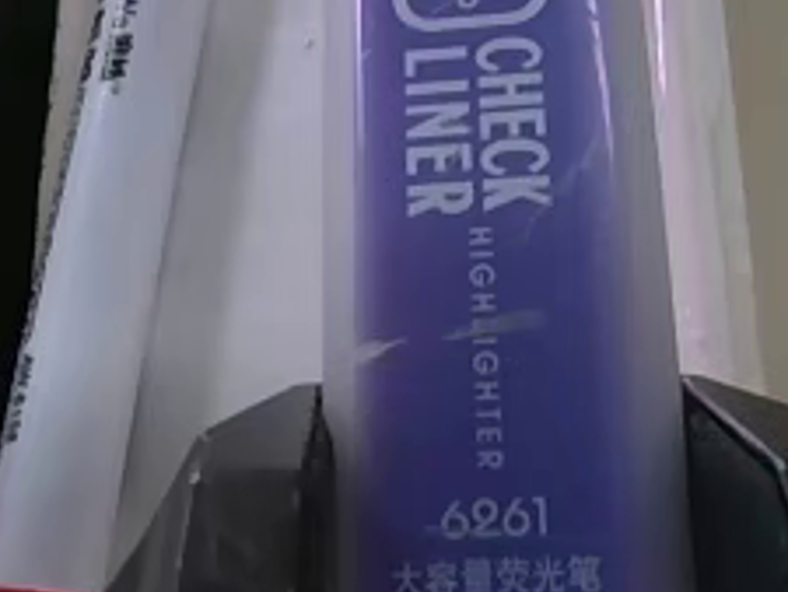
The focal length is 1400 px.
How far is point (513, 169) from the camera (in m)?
0.091
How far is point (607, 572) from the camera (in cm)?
8.5
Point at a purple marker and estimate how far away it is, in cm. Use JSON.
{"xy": [488, 218], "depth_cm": 9.1}
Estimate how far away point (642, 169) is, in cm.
9.2
